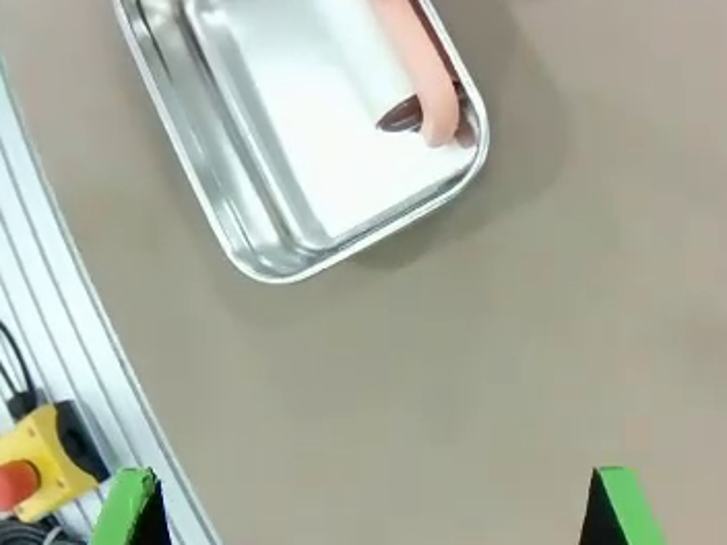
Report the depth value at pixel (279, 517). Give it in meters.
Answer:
0.391
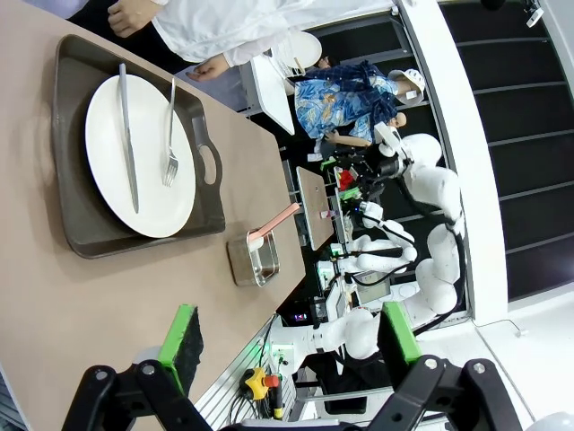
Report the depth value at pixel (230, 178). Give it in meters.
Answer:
0.788
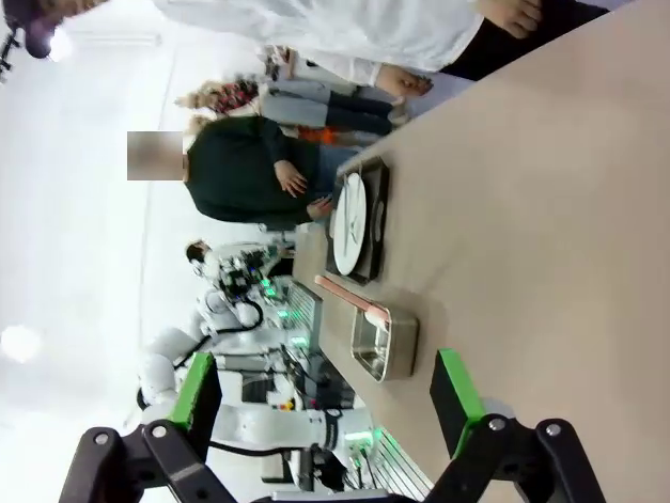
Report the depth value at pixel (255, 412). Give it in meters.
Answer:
1.015
